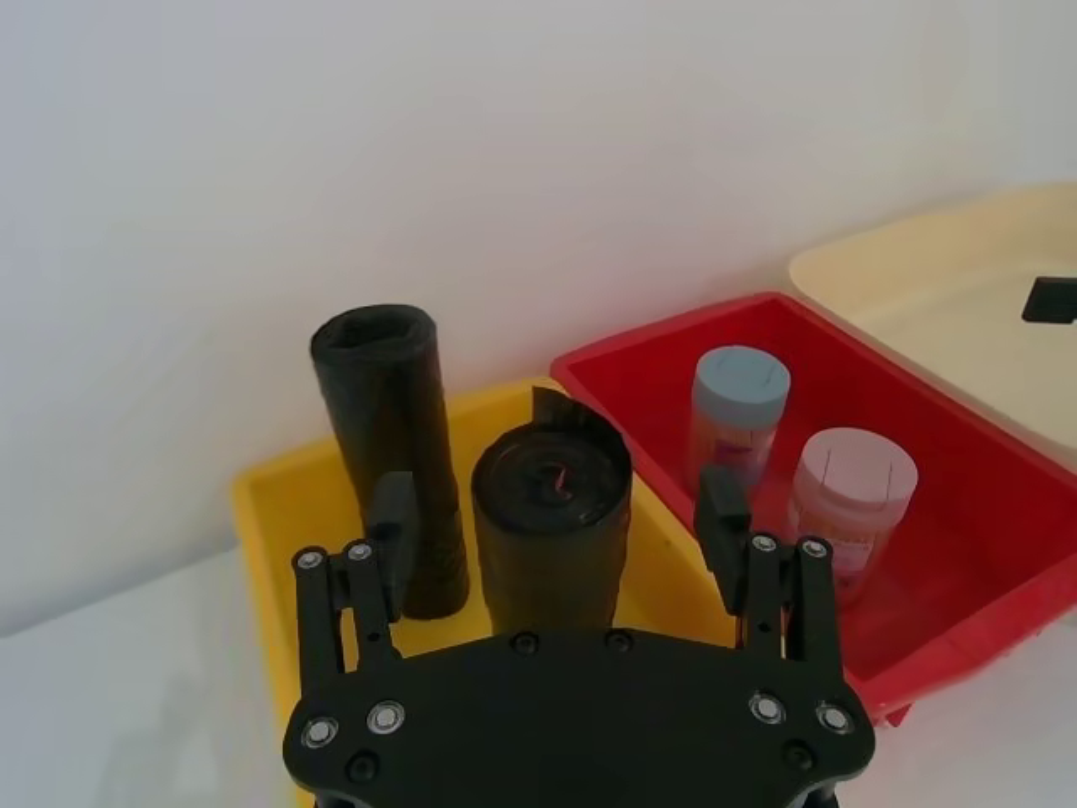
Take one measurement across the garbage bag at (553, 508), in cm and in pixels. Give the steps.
Actual size ~ 4.3 cm
Edges: (474, 512), (631, 506)
Apparent size = sqrt((631 - 474)**2 + (512 - 506)**2) = 157 px
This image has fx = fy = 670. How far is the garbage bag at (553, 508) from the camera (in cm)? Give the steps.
Depth = focal length * actual size / apparent size = 670 * 4.3 / 157 = 18.4 cm
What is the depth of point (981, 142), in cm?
56.4
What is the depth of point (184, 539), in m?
0.352
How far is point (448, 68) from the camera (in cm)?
30.1
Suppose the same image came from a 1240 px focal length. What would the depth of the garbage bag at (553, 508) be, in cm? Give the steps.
Depth = focal length * actual size / apparent size = 1240 * 4.3 / 157 = 34.0 cm
